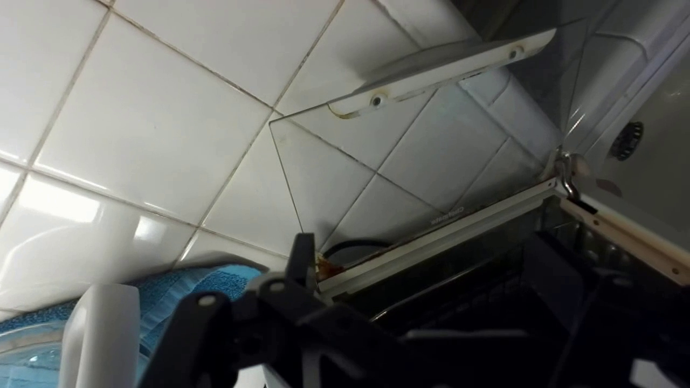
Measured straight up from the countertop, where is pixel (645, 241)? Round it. It's 13 centimetres up.
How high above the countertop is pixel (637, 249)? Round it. It's 13 centimetres up.
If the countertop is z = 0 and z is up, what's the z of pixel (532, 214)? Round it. It's 3 centimetres up.
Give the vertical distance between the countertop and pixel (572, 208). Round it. It's 6 centimetres up.
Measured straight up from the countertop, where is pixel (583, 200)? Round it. It's 7 centimetres up.
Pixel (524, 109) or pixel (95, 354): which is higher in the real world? Pixel (95, 354) is higher.
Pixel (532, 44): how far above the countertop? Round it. It's 4 centimetres up.
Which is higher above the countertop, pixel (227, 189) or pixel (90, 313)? It's pixel (90, 313).
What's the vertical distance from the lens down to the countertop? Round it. The camera is at 28 centimetres.
